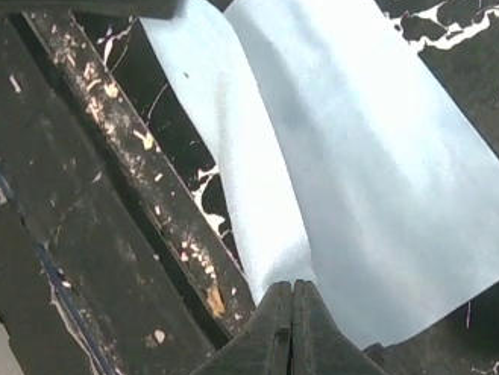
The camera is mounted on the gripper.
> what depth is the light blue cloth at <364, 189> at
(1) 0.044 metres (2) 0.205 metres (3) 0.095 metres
2
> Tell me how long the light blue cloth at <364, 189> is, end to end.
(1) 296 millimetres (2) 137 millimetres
2
